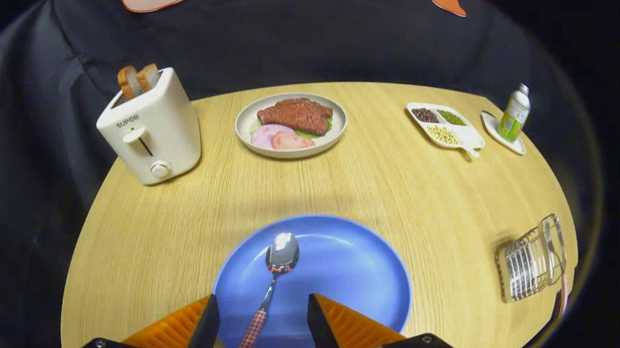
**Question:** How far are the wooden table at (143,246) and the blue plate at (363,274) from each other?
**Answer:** 12.2 in

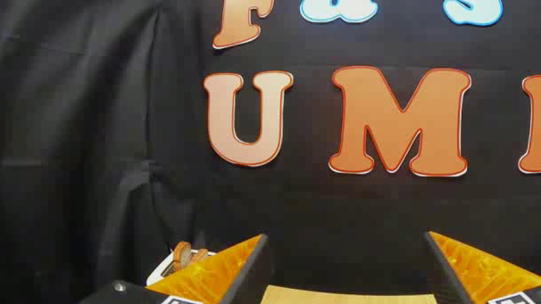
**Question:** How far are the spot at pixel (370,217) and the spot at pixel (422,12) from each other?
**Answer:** 25.7 in

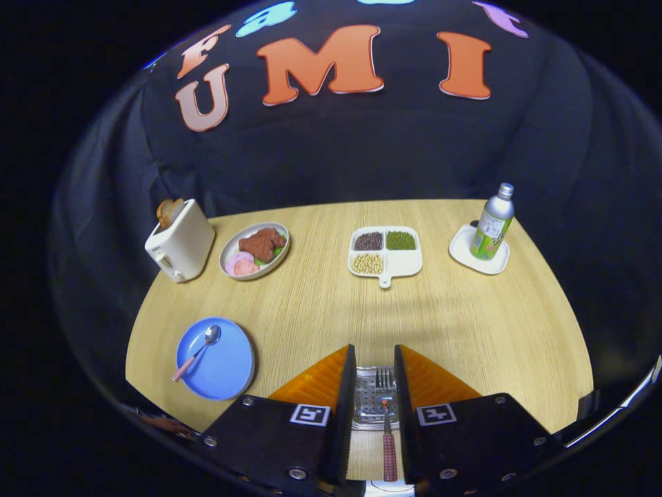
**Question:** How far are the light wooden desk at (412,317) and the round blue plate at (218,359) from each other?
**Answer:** 15.5 in

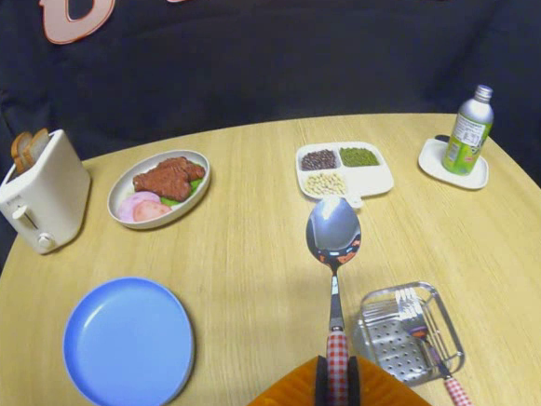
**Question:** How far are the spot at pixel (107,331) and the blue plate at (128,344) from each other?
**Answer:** 1.7 in

